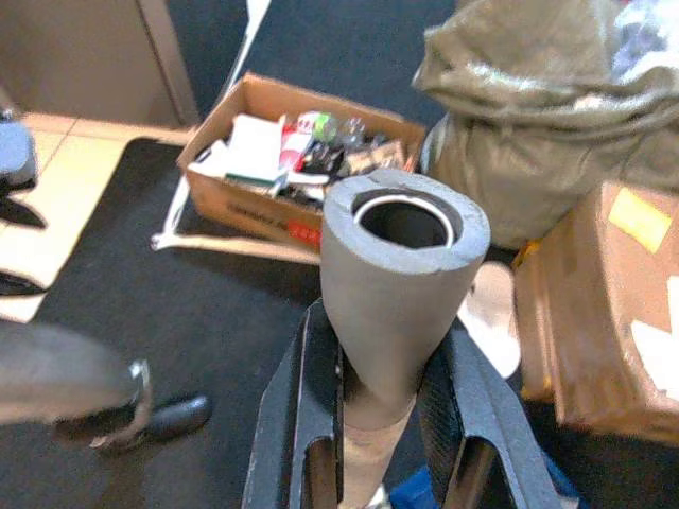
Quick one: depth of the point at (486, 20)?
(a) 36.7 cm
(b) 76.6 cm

(b) 76.6 cm

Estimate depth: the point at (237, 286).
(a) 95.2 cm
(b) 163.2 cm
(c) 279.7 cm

(a) 95.2 cm

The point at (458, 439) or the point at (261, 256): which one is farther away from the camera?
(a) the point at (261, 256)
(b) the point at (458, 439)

(a) the point at (261, 256)

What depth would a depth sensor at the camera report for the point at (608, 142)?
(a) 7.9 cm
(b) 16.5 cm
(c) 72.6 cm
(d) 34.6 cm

(c) 72.6 cm

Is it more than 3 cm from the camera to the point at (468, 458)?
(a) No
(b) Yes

(b) Yes

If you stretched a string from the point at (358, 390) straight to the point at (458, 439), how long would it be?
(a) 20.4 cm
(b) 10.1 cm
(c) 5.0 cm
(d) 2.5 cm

(d) 2.5 cm

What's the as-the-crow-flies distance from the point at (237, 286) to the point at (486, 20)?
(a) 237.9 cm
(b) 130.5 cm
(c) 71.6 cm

(c) 71.6 cm

